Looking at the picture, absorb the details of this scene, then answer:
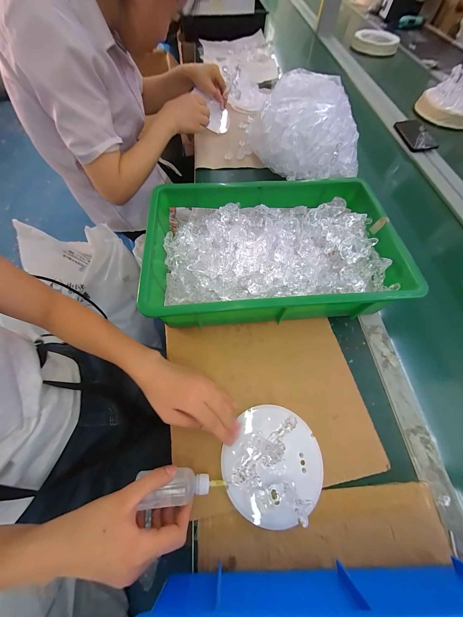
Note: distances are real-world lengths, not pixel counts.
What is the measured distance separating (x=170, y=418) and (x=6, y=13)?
2.189 feet

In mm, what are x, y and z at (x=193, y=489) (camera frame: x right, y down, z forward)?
(-45, 217, 251)

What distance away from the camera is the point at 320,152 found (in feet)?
1.573

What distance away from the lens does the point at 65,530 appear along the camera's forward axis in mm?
194

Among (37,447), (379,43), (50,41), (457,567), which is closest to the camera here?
(457,567)

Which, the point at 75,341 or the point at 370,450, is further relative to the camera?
the point at 75,341

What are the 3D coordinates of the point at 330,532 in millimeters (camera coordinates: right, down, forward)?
(121, 273, 254)

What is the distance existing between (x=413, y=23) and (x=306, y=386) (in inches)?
71.61

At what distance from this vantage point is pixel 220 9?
0.899m

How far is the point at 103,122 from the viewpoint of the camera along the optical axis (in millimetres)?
430

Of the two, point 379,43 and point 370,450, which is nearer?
point 370,450

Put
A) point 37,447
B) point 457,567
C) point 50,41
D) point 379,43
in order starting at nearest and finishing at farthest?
point 457,567, point 37,447, point 50,41, point 379,43

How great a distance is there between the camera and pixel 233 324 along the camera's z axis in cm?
37.0

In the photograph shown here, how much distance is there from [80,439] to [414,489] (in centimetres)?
50.5

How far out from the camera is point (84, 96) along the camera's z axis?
39.3cm

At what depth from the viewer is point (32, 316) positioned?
0.296m

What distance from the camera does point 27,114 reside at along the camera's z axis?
0.441 metres

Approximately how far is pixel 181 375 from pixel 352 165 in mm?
611

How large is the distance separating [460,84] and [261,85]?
64.6 centimetres

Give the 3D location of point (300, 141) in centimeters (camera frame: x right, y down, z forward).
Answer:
(14.2, -34.3, 43.0)

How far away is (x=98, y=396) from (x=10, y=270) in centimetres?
23.9

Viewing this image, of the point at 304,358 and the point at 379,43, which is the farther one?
the point at 379,43

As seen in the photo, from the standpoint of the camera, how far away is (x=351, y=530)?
25.4 cm
